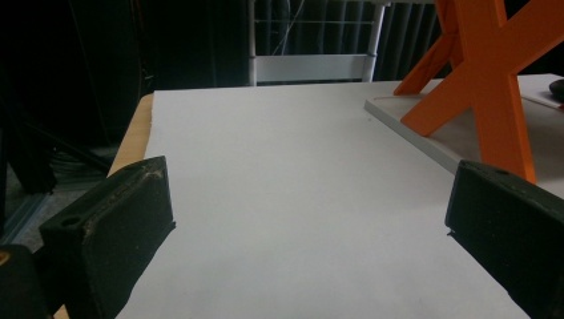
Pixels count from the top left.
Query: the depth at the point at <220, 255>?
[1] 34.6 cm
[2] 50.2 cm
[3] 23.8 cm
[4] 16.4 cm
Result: 4
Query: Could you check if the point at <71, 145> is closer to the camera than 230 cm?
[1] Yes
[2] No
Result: 1
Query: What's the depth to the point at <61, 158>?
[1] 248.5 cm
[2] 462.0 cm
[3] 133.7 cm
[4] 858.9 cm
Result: 3
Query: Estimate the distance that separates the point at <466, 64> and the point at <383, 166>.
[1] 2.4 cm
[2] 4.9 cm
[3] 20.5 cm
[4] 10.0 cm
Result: 4
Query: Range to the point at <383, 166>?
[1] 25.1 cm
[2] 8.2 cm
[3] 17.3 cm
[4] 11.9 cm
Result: 1
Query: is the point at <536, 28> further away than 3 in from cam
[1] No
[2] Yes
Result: 2
